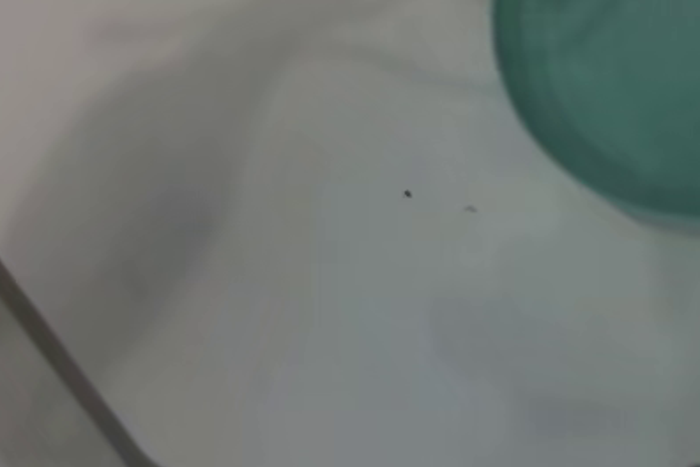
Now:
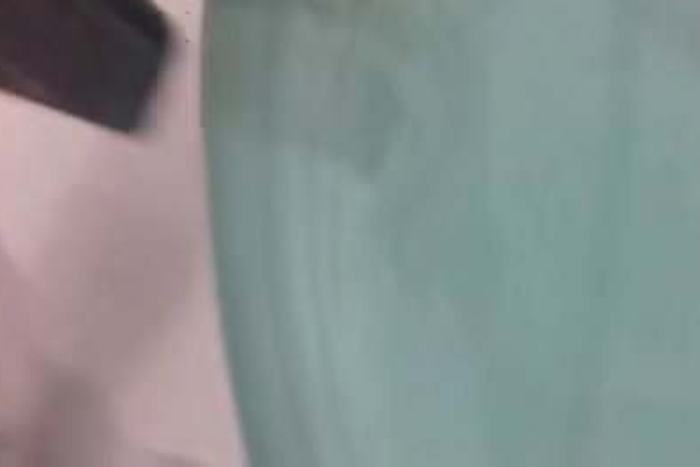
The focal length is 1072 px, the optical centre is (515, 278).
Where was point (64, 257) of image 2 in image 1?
[76, 258]
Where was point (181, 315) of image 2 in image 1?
[226, 327]
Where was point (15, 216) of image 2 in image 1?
[13, 212]
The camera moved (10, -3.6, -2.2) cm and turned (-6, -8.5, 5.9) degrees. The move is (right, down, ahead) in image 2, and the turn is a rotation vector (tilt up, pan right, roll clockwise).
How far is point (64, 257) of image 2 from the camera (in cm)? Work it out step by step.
In image 1: (76, 258)
Lens distortion: small
Without the rotation = (76, 258) rotated by (6, 8.5, -5.9) degrees = (245, 184)
Shift in x = 245 − 64 = 181 px
Pixels from centre = 245 − 515 = -270 px
Depth = (focal length × move right − pixels from centre × move ahead) / shift = (1072 × 10 − (-270) × (-2.2)) / 181 = (10720 − 594) / 181 = 10126 / 181 = 55.9 cm
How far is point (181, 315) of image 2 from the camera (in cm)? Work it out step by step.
In image 1: (226, 327)
Lens distortion: small
Without the rotation = (226, 327) rotated by (6, 8.5, -5.9) degrees = (392, 235)
Shift in x = 392 − 181 = 211 px
Pixels from centre = 392 − 515 = -123 px
Depth = (focal length × move right − pixels from centre × move ahead) / shift = (1072 × 10 − (-123) × (-2.2)) / 211 = (10720 − 270.6) / 211 = 10449.4 / 211 = 49.5 cm
